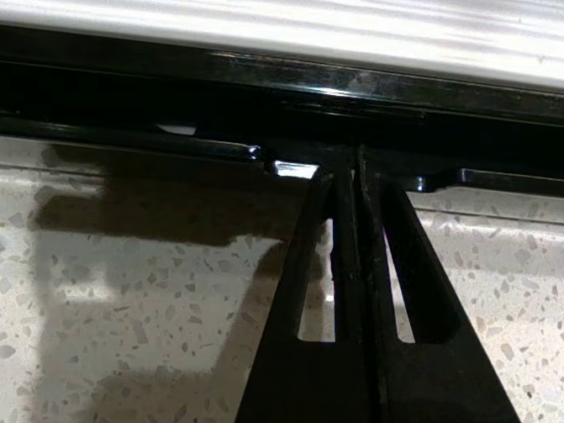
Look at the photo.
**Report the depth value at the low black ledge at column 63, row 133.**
4.5 inches, roughly.

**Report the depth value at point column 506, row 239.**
6.9 inches, roughly.

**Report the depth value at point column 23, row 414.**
6.2 inches, roughly.

